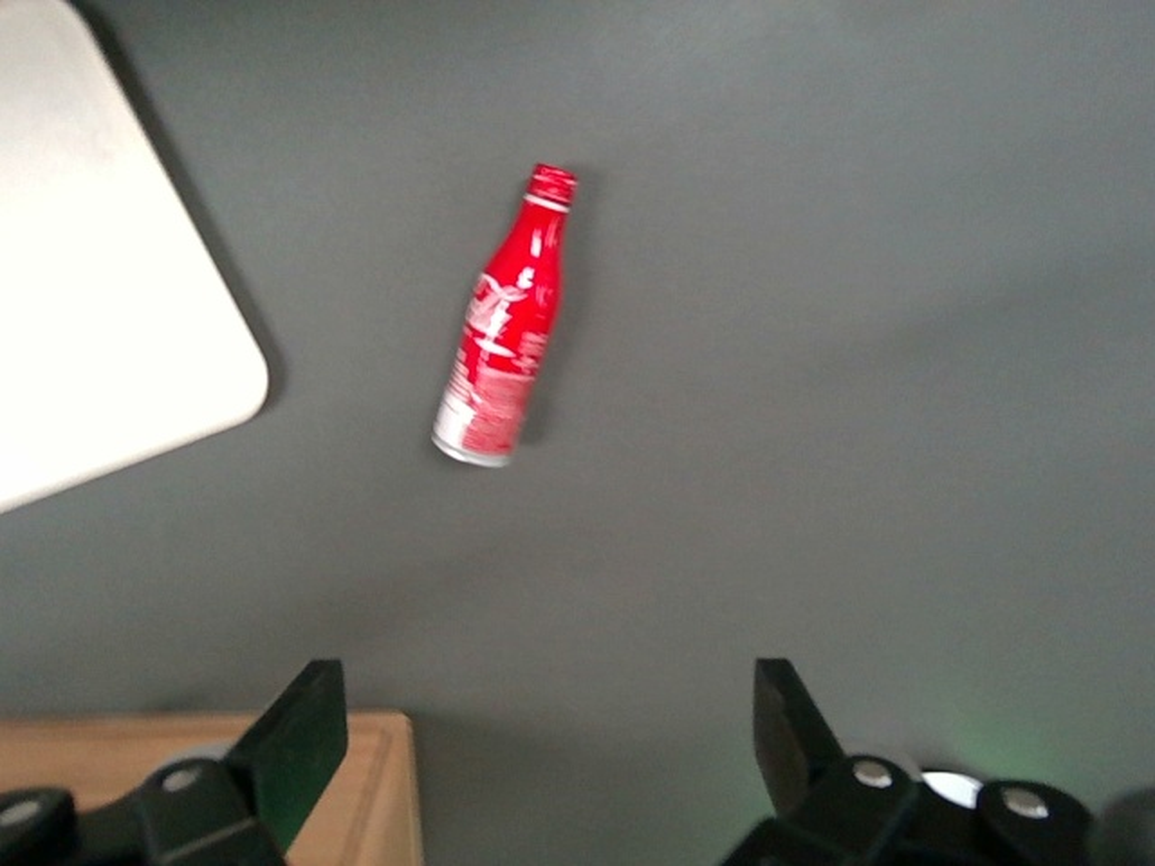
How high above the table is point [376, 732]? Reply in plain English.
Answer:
It's 1.6 cm up.
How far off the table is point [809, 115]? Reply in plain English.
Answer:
Its height is 0.0 cm.
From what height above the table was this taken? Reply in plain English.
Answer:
The camera is at 46.6 cm.
